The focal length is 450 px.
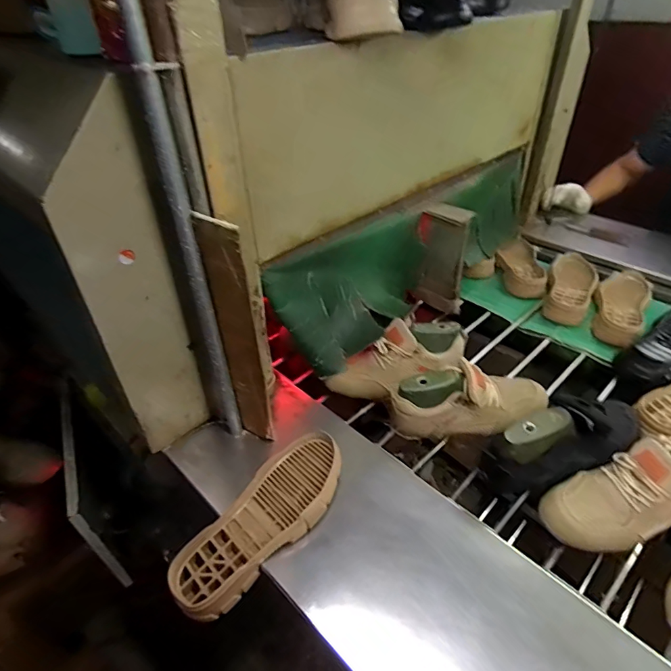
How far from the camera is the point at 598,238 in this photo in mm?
1227

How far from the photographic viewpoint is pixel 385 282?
849 mm

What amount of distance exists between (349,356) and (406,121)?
433mm

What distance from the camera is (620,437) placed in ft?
2.170

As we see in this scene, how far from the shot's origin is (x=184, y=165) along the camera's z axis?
47.7cm

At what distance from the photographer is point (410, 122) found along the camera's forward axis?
814mm

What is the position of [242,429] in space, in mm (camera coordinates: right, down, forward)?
(-146, 147, 707)

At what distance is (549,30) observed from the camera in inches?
36.62

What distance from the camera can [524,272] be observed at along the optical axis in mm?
1056

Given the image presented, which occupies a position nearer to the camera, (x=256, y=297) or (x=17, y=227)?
(x=256, y=297)

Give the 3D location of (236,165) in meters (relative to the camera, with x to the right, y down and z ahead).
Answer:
(-0.117, -0.200, 0.531)

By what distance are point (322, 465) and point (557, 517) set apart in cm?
31.4

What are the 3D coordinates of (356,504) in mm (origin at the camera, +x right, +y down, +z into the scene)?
(29, 230, 614)

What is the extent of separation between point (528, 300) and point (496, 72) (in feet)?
1.536

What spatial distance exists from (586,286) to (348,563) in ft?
2.593

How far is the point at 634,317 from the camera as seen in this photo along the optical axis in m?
0.915

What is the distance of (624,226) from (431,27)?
1004mm

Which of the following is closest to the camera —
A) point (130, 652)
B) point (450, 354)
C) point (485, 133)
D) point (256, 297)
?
point (256, 297)

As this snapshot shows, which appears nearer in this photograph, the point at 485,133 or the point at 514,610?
the point at 514,610

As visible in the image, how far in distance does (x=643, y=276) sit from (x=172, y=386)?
1.029 meters

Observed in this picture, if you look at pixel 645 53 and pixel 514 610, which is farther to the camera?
pixel 645 53

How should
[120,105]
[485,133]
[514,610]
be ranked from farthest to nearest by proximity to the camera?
[485,133], [514,610], [120,105]

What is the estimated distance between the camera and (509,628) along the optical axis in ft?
1.588
